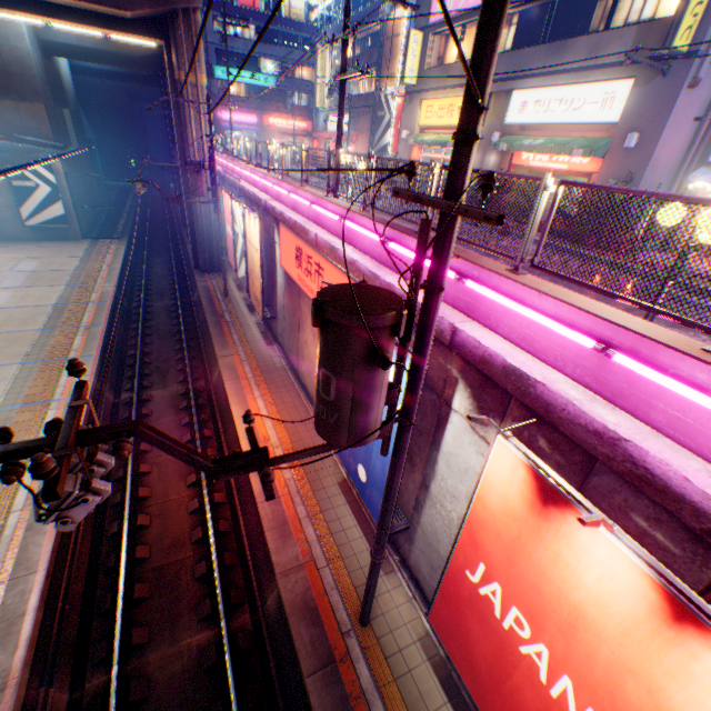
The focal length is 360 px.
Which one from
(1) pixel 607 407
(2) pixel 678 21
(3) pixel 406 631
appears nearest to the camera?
(1) pixel 607 407

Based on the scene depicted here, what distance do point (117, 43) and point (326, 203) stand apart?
30.6m

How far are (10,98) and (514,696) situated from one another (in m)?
37.9

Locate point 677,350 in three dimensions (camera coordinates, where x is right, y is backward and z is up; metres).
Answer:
(3.05, -3.37, 0.05)

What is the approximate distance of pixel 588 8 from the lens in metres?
13.5

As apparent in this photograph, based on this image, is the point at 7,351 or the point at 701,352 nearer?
the point at 701,352

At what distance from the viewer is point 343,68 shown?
10.4m

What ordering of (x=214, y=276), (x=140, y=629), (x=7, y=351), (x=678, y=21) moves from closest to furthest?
1. (x=140, y=629)
2. (x=678, y=21)
3. (x=7, y=351)
4. (x=214, y=276)

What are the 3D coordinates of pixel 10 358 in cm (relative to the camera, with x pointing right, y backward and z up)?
(-1365, -1407, -11)

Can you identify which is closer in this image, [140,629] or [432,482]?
[432,482]

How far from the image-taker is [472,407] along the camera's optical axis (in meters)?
5.46

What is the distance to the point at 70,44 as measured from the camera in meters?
25.9

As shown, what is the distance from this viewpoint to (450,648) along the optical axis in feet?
19.1

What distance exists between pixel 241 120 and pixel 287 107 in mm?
10644

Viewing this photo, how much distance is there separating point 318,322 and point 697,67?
15383mm

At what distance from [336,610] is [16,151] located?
1037 inches

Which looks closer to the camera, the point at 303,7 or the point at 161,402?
the point at 161,402

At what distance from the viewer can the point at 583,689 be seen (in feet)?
12.0

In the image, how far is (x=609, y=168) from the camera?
512 inches

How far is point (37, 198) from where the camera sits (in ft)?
84.7

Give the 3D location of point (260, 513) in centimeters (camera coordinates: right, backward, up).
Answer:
(-249, -930, -414)

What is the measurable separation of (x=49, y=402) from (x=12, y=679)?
8.47m

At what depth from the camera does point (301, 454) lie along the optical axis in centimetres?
413
